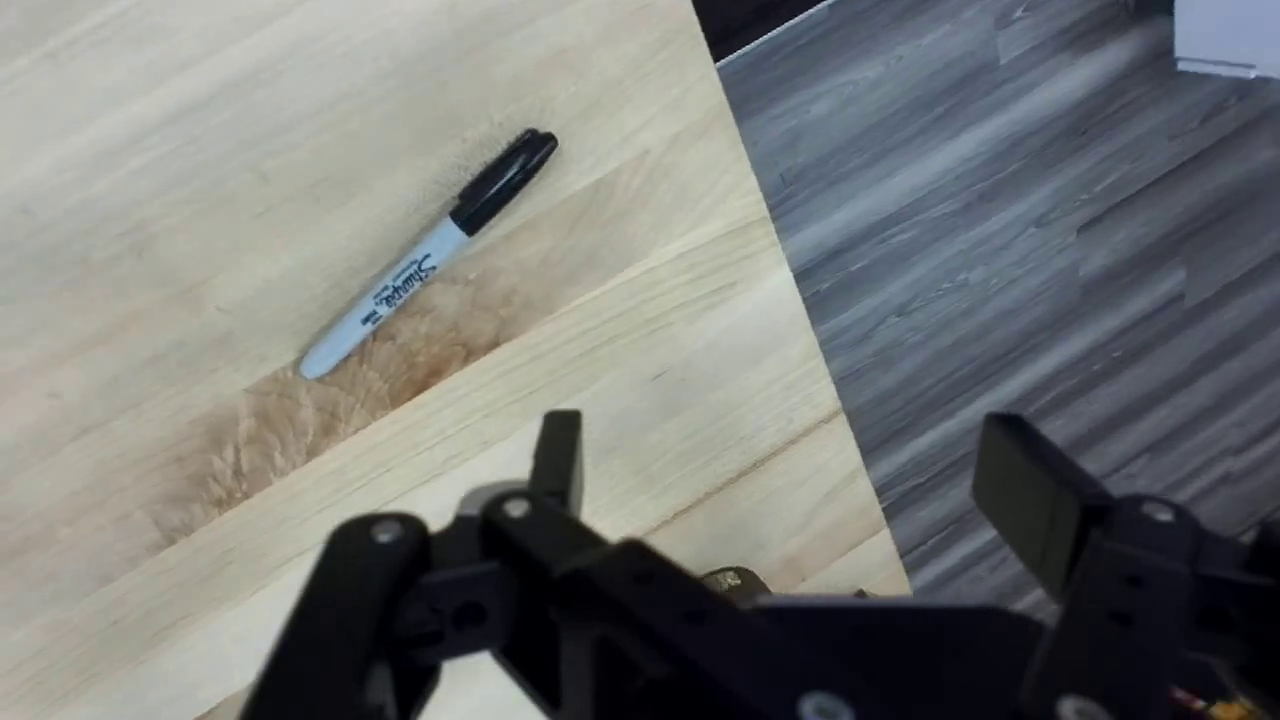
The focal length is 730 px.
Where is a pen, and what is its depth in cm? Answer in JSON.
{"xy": [491, 191], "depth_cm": 28.2}
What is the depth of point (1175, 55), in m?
1.517
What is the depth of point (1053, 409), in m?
1.928
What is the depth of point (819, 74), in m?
1.290
